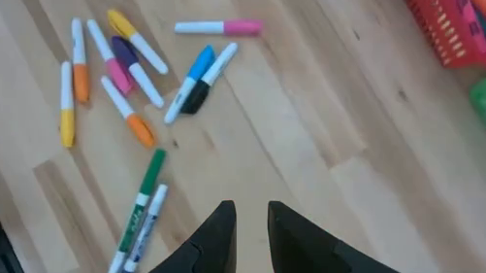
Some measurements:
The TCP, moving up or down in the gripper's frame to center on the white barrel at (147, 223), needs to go 11.2 cm down.
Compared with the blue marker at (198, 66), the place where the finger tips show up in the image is lower.
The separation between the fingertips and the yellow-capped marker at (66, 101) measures 27.5 cm.
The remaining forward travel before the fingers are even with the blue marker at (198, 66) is 22.8 cm.
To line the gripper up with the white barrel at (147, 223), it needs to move 8.2 cm left.
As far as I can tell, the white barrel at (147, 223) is 30.5 cm from the camera.
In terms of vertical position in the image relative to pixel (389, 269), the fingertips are further up.
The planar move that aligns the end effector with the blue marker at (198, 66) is 3.4 cm left and 3.0 cm up.
